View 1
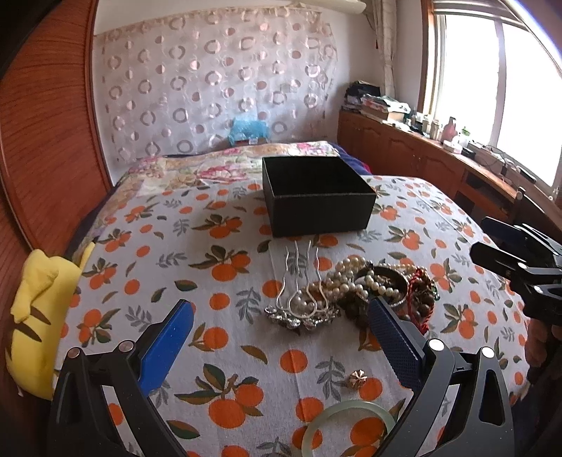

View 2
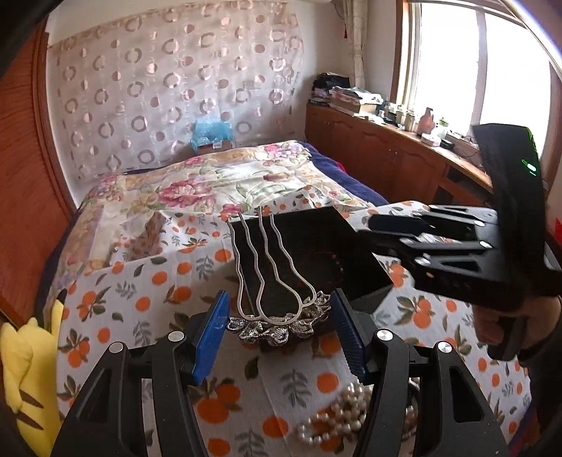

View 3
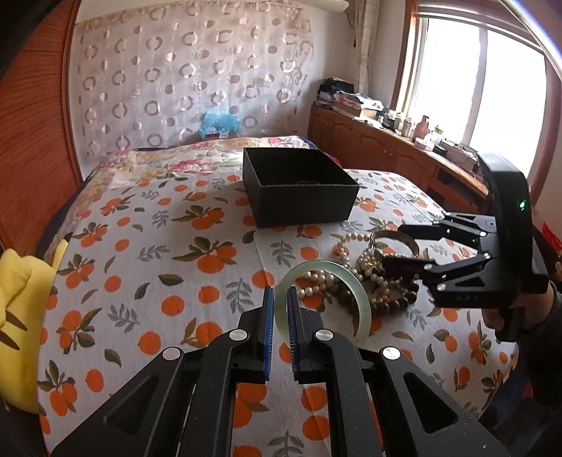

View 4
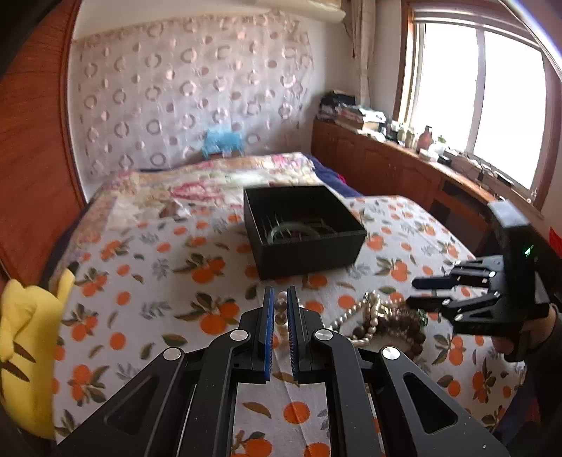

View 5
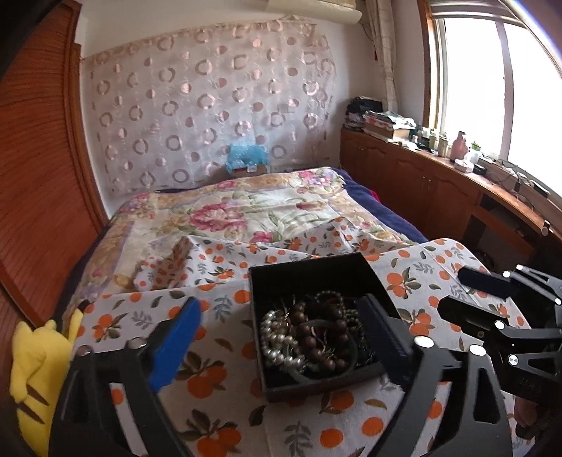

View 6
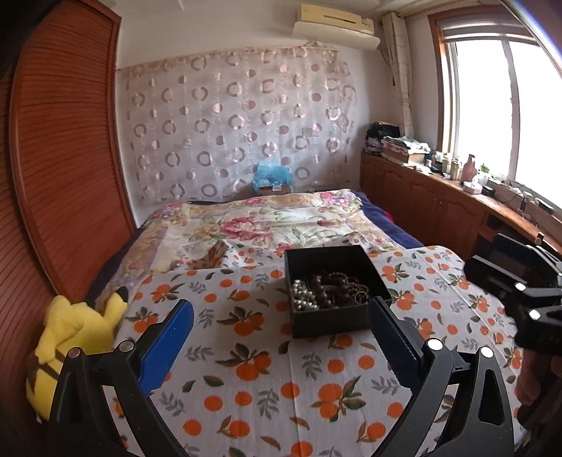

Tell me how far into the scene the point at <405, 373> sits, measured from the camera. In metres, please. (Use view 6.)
0.060 meters.
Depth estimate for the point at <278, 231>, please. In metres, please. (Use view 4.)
0.284 meters.
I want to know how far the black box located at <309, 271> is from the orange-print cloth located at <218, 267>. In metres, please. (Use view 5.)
0.381 meters.
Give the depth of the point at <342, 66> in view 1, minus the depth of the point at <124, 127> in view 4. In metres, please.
0.284 meters.
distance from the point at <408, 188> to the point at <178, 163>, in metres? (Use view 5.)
1.917 meters.
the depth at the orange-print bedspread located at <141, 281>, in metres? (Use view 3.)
0.177 meters.
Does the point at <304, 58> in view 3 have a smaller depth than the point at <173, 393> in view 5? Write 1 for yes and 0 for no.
0
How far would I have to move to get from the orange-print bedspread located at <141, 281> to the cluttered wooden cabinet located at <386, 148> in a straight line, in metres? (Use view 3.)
1.669 meters.
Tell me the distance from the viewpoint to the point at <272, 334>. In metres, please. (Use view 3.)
0.086 meters.
